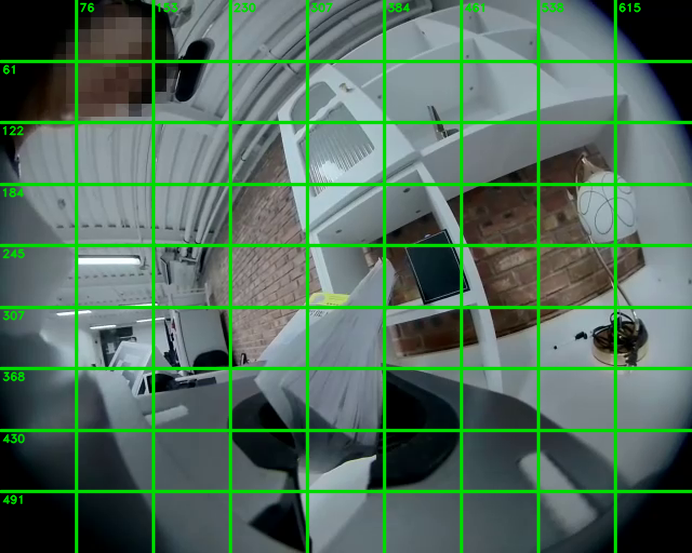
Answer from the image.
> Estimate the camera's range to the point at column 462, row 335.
0.450 m
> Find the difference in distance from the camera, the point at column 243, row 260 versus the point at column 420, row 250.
1.035 m
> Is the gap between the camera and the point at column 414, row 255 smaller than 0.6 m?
Yes
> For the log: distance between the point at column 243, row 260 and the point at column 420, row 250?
1.488 m
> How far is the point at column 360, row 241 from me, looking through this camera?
0.502 m
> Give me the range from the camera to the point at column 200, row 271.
2.700 m
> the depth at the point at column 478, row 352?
0.366 m
